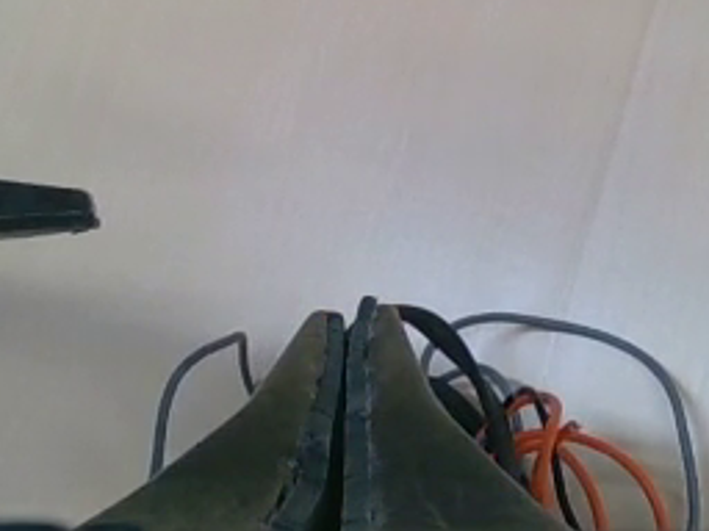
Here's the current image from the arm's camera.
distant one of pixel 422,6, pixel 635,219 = Pixel 422,6
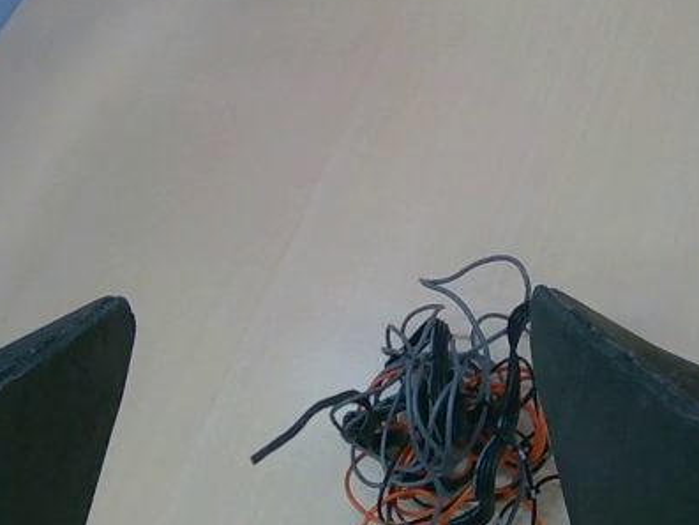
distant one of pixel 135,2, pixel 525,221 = Pixel 135,2
